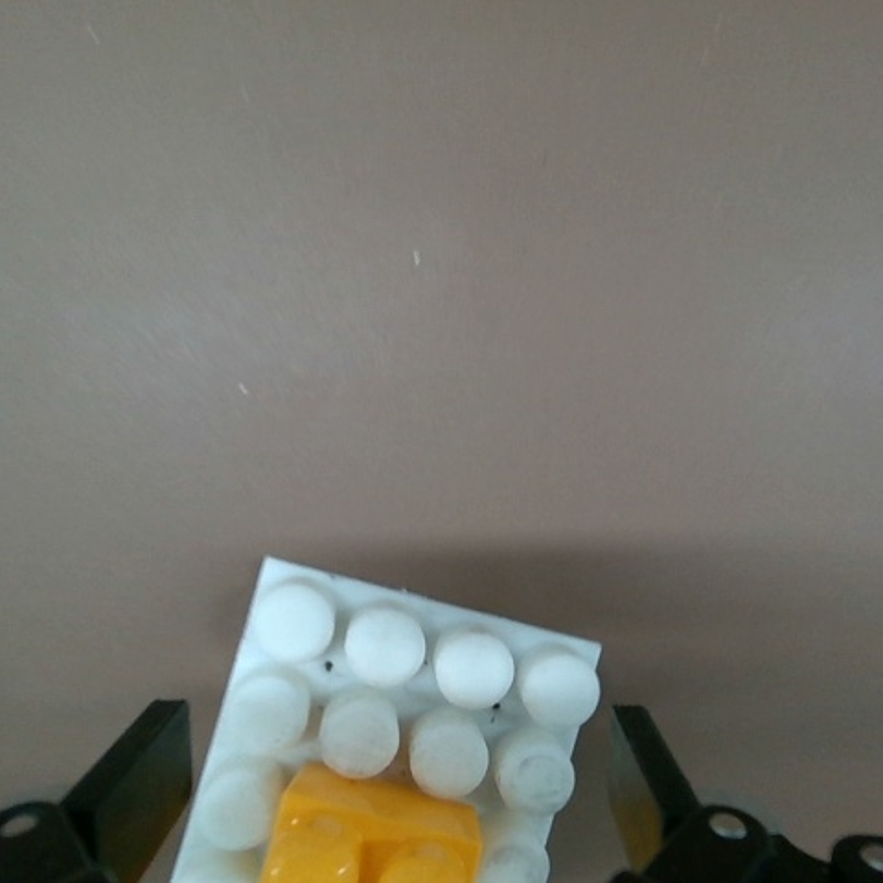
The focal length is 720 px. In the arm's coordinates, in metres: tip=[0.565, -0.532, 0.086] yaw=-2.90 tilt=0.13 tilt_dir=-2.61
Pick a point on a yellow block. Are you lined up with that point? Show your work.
Yellow block: at (341, 828)
Where the gripper would land: (389, 622)
Error right in the image ~ -0.017 m
Error up in the image ~ -0.055 m
Image right, in the arm's axes = (cos(yaw), sin(yaw)) = (cos(-2.90), sin(-2.90)) = (-0.971, -0.239)
Image up, in the arm's axes = (-sin(yaw), cos(yaw)) = (0.239, -0.971)
Move = error right * image right + error up * image up = -0.017 * (-0.971, -0.239) + (-0.055) * (0.239, -0.971) = (0.003, 0.057) m
Target = tip + move = (0.565, -0.532) + (0.003, 0.057) = (0.568, -0.475) m
Distance to move = sqrt(0.003**2 + 0.057**2) = 0.057 m
Lined up (within 0.02 m)? 0.057 >= 0.02, so no
